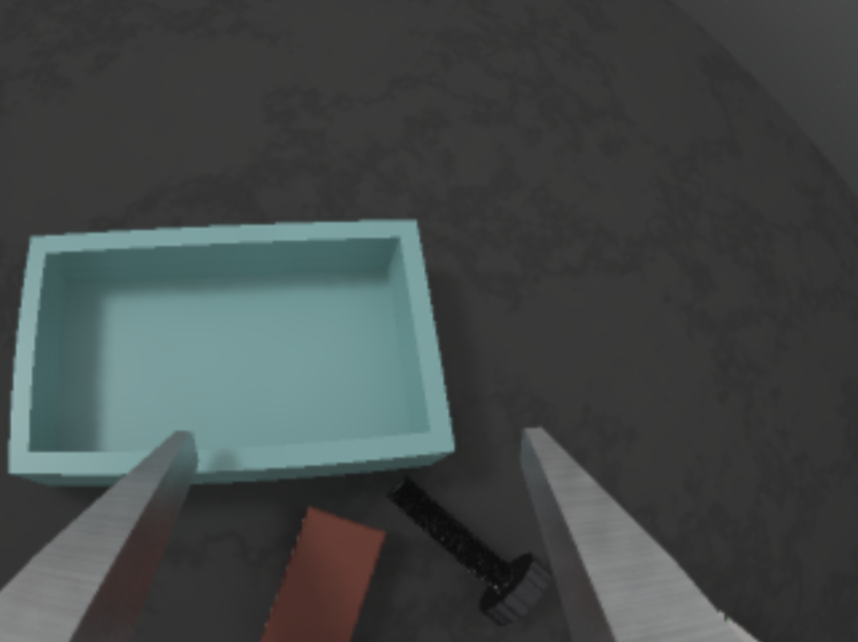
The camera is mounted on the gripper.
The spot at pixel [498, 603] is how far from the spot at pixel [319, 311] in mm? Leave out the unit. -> 131
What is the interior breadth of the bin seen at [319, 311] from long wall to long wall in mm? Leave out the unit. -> 74
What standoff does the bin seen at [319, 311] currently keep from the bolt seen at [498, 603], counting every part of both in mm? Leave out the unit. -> 4
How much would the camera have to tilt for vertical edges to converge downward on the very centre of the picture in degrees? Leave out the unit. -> 26
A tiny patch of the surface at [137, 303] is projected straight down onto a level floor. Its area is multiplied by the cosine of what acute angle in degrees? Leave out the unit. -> 0
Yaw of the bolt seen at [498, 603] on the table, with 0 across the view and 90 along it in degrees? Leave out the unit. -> 41
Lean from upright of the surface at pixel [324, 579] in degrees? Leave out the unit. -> 90
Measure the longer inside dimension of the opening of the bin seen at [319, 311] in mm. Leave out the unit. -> 136
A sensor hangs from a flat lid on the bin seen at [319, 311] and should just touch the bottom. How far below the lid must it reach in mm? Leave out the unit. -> 28
